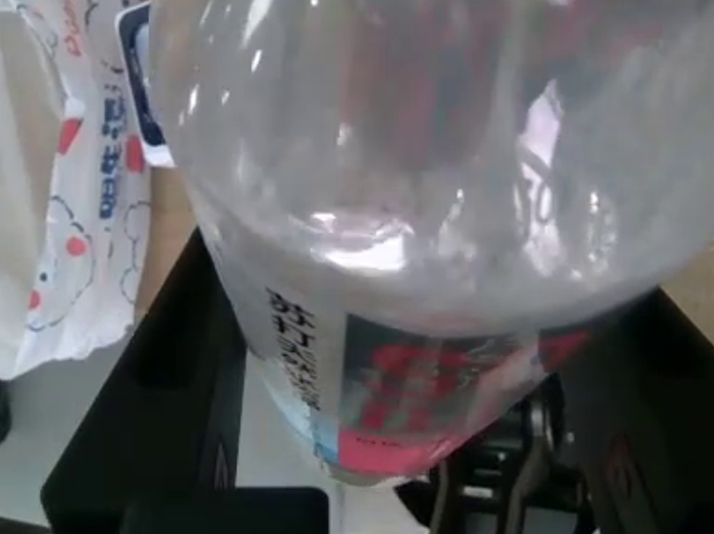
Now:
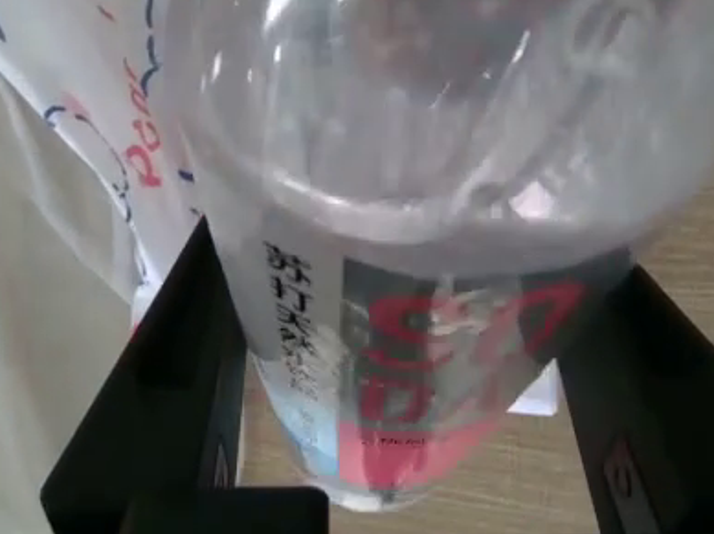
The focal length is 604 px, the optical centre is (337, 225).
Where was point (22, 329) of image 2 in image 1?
[40, 172]
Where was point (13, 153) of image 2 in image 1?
[42, 79]
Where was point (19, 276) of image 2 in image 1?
[40, 143]
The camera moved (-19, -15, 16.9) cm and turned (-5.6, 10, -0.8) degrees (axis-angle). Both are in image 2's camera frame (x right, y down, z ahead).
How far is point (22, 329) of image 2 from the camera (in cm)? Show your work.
In image 1: (40, 172)
Lens distortion: small
Without the rotation = (40, 172) rotated by (5.6, -10, 0.8) degrees = (-109, 97)
Disparity in y = 97 - 329 = -232 px
Pixels from centre = 97 - 225 = -128 px
Depth = (focal length * move down - pixels from centre * move ahead) / disparity = (604 * (-15) - (-128) * 16.9) / (-232) = (-9060 - (-2163.2)) / (-232) = -6896.8 / (-232) = 29.7 cm
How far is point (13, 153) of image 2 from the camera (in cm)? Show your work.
In image 1: (42, 79)
Lens distortion: small
Without the rotation = (42, 79) rotated by (5.6, -10, 0.8) degrees = (-112, -12)
Disparity in y = -12 - 153 = -165 px
Pixels from centre = -12 - 225 = -237 px
Depth = (focal length * move down - pixels from centre * move ahead) / disparity = (604 * (-15) - (-237) * 16.9) / (-165) = (-9060 - (-4005.3)) / (-165) = -5054.7 / (-165) = 30.6 cm
